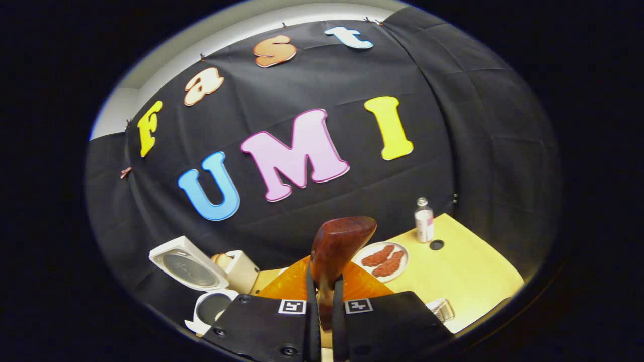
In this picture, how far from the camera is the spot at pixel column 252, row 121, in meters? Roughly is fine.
0.57 m
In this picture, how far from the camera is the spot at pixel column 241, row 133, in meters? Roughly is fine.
0.57 m
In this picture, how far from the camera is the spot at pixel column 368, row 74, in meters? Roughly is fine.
0.57 m
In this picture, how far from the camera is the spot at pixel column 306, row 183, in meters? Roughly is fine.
0.64 m
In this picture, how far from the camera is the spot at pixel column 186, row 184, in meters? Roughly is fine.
0.58 m
